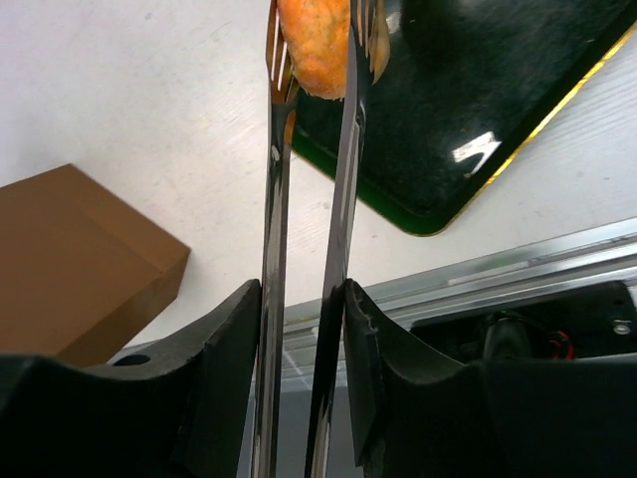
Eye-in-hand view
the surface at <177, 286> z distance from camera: 55.5 centimeters
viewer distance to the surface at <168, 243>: 50.8 centimeters
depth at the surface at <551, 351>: 35.5 centimeters
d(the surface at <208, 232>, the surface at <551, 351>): 39.2 centimeters
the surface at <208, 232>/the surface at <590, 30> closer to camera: The surface at <590, 30>
